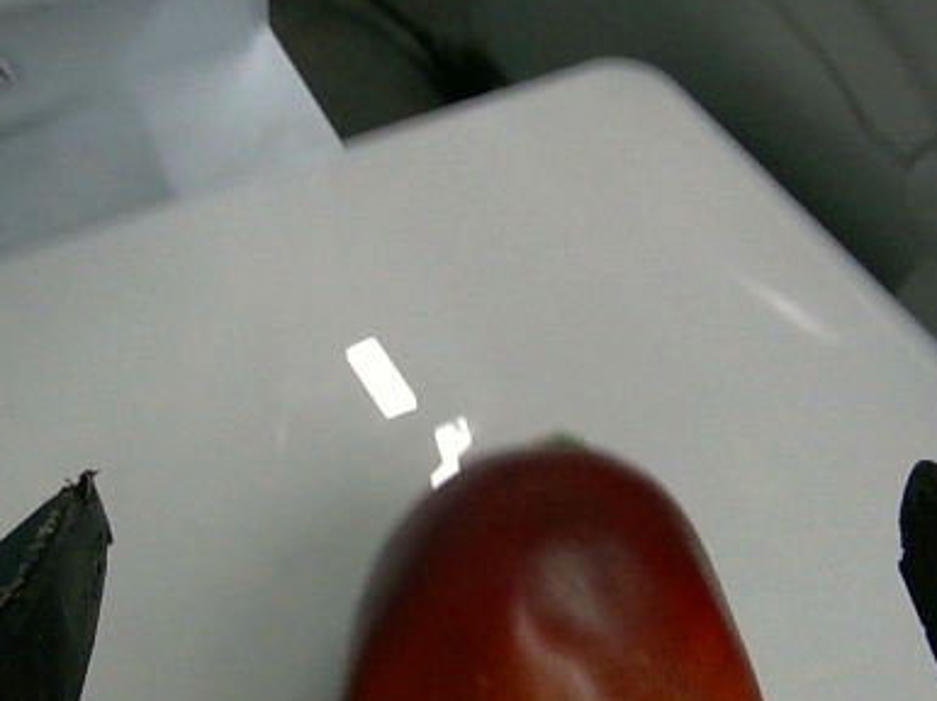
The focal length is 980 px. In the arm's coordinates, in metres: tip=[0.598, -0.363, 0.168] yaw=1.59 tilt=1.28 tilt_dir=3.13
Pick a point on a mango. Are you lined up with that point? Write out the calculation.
Mango: at (565, 680)
Going straight down, the gripper lands at: (456, 669)
Offset right in the image ~ 0.014 m
Offset up in the image ~ -0.002 m
Image right, in the arm's axes = (cos(yaw), sin(yaw)) = (cos(1.59), sin(1.59)) = (-0.019, 1.000)
Image up, in the arm's axes = (-sin(yaw), cos(yaw)) = (-1.000, -0.019)
Move = offset right * image right + offset up * image up = 0.014 * (-0.019, 1.000) + (-0.002) * (-1.000, -0.019) = (0.002, 0.014) m
Goal = tip + move = (0.598, -0.363) + (0.002, 0.014) = (0.600, -0.349) m
Distance to move = sqrt(0.002**2 + 0.014**2) = 0.014 m
Lined up (within 0.02 m)? 0.014 < 0.02, so yes
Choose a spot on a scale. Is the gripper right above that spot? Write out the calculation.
Scale: at (222, 366)
Going straight down, the gripper lands at: (456, 669)
Offset right in the image ~ -0.046 m
Offset up in the image ~ 0.094 m
Image right, in the arm's axes = (cos(yaw), sin(yaw)) = (cos(1.59), sin(1.59)) = (-0.019, 1.000)
Image up, in the arm's axes = (-sin(yaw), cos(yaw)) = (-1.000, -0.019)
Move = offset right * image right + offset up * image up = -0.046 * (-0.019, 1.000) + 0.094 * (-1.000, -0.019) = (-0.093, -0.048) m
Goal = tip + move = (0.598, -0.363) + (-0.093, -0.048) = (0.505, -0.411) m
Distance to move = sqrt((-0.093)**2 + (-0.048)**2) = 0.105 m
Lined up (within 0.02 m)? 0.105 >= 0.02, so no
